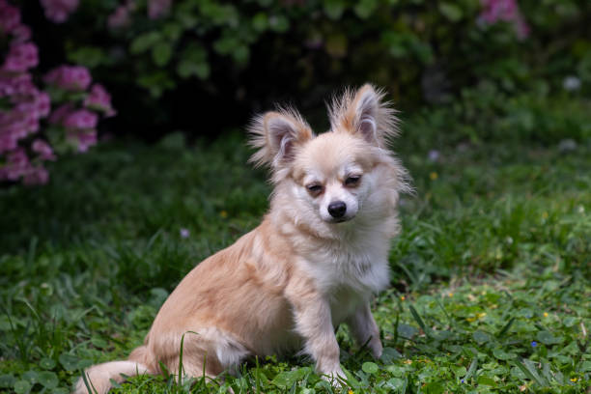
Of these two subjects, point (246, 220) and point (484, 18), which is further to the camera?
point (484, 18)

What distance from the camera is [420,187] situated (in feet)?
16.0

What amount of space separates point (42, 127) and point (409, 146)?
3.22 meters

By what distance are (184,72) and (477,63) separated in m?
3.31

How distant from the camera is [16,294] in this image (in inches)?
156

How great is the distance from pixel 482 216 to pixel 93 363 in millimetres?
2532

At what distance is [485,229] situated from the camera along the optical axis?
13.1 ft

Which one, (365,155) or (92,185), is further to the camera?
(92,185)

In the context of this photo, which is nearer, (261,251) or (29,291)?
(261,251)

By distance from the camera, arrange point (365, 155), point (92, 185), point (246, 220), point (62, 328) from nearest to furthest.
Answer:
point (365, 155) < point (62, 328) < point (246, 220) < point (92, 185)

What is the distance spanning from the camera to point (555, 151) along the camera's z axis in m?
5.81

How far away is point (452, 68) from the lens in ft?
23.5

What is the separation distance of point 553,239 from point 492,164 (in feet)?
6.06

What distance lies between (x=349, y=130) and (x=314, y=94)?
4321 mm

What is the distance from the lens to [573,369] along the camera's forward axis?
271cm

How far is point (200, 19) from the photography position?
5.93 meters

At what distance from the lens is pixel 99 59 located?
596cm

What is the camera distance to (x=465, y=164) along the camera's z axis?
5.67 m

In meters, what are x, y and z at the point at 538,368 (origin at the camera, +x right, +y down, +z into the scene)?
(1.07, 0.75, 2.80)

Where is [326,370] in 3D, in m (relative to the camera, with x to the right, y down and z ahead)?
(0.14, 0.75, 2.75)

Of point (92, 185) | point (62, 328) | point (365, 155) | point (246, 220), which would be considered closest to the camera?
point (365, 155)

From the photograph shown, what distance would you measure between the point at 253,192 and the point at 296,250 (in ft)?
7.71

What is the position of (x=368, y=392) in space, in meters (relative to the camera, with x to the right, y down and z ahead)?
(0.30, 0.79, 2.58)
